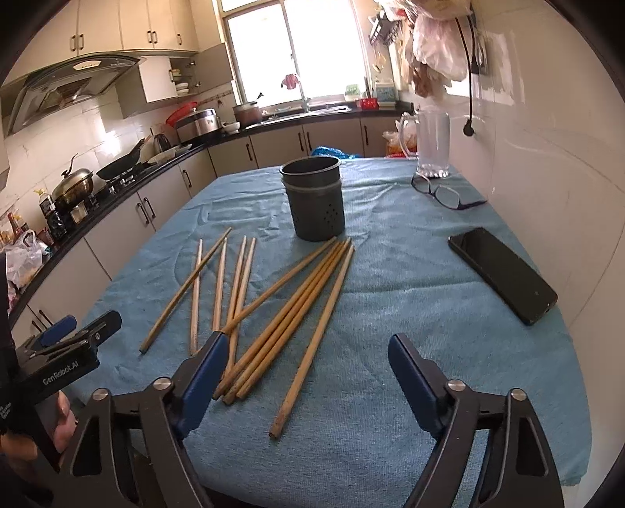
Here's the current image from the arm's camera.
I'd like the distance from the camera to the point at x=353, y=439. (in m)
0.137m.
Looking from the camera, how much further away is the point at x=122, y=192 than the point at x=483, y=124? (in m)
0.408m.
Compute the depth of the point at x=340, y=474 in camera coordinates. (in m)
0.117m.
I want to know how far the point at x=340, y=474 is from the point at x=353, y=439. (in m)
0.028m.
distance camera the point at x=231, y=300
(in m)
0.259m.
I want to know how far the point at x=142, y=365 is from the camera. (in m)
0.204m.
